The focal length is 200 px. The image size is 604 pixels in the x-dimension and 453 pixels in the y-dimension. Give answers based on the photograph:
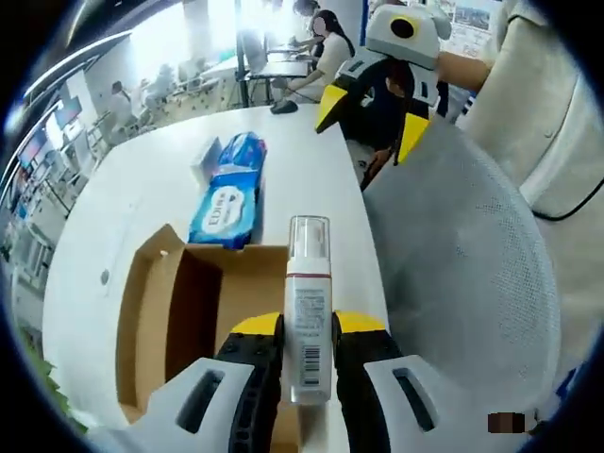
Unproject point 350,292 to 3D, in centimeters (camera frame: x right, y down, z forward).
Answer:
(6.3, 10.3, 28.9)

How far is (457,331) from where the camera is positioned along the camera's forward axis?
16.6 centimetres

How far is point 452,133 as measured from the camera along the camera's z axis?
222 millimetres

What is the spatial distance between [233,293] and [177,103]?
4.55 metres

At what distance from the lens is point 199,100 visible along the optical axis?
8.976 feet

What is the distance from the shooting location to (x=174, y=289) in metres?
0.20

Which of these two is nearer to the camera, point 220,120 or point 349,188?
point 349,188

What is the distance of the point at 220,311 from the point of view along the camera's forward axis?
0.26 meters

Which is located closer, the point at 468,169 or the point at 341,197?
the point at 468,169

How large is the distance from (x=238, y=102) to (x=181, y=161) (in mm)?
2558

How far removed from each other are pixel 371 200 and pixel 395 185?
0.07 meters

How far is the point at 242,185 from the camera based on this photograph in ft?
1.21

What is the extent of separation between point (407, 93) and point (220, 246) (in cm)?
26.4

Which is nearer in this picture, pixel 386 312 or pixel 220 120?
pixel 386 312

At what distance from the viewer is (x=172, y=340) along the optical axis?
16.4cm

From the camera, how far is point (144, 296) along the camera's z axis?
0.797ft

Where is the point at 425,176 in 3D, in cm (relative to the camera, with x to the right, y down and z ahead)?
(18.5, -7.8, 27.4)

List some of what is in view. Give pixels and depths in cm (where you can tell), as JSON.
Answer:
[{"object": "small white-and-blue packet", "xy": [206, 158], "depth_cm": 38.9}, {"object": "open brown shoe box", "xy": [175, 312], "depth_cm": 18.4}, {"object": "white table", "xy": [122, 199]}, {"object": "white foam-pump bottle", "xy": [310, 260], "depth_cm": 11.9}]
